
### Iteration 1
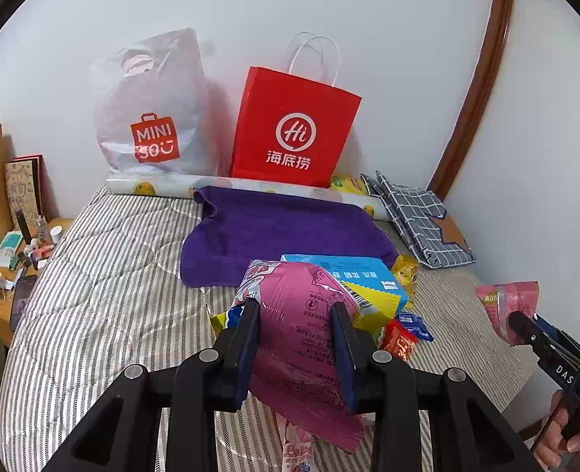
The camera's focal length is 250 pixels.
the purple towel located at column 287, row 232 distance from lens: 0.45 m
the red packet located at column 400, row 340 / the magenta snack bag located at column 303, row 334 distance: 0.23 m

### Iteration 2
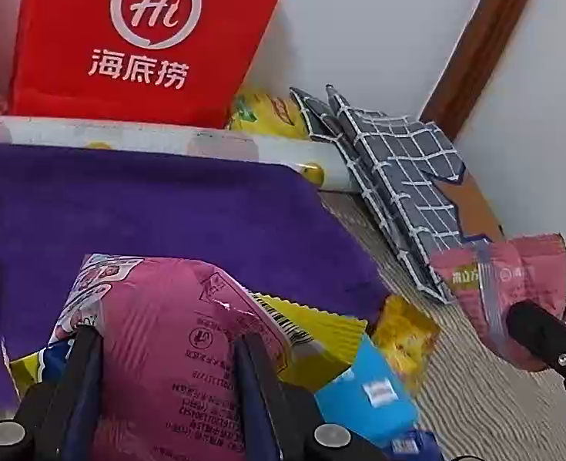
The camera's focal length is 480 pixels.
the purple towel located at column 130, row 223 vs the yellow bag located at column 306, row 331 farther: the purple towel
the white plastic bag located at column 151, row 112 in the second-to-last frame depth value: 0.36 m
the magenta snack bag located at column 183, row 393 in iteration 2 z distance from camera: 0.10 m

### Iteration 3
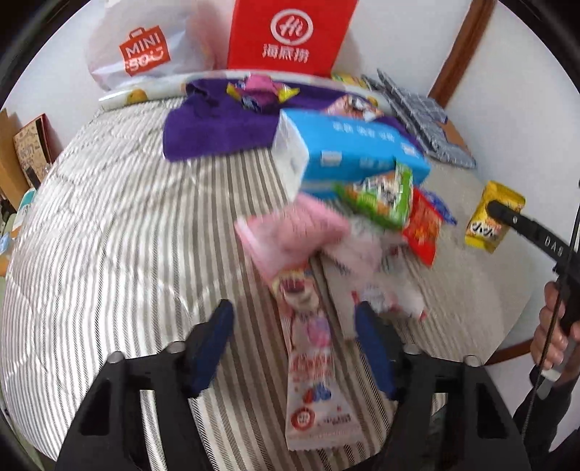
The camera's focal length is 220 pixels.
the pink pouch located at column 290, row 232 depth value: 0.15 m
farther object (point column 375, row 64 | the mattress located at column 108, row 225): point column 375, row 64

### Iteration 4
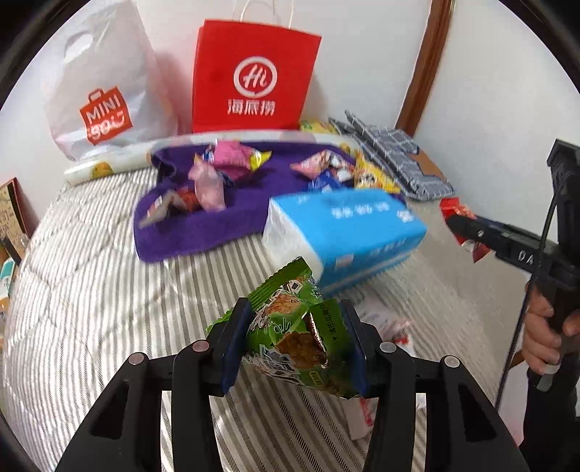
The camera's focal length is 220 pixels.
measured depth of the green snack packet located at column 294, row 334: 0.08 m
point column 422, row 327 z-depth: 0.19 m
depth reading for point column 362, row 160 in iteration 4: 0.30 m
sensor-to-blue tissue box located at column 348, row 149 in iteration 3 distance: 0.17 m
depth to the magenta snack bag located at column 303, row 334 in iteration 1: 0.10 m
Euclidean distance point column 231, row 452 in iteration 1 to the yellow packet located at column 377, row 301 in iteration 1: 0.18 m
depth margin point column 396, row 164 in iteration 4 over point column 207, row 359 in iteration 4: 0.35 m
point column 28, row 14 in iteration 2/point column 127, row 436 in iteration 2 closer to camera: point column 127, row 436 in iteration 2
